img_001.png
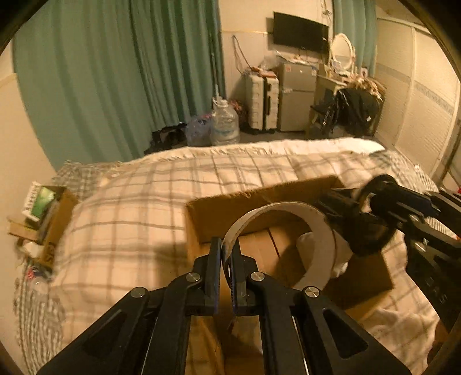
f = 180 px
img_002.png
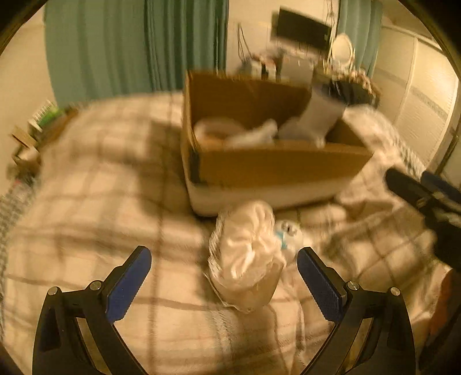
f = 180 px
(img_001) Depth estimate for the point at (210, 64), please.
158 cm
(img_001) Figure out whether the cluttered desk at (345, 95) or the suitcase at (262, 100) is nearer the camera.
the cluttered desk
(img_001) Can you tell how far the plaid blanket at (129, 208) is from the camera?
25 cm
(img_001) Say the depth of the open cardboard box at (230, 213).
22 cm
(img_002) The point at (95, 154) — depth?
18 cm
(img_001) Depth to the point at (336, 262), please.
17 cm
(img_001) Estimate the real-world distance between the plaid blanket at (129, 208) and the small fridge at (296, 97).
186 cm
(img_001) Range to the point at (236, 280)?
8 cm
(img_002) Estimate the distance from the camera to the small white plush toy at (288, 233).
17 cm
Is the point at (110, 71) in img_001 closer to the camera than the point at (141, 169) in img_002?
no
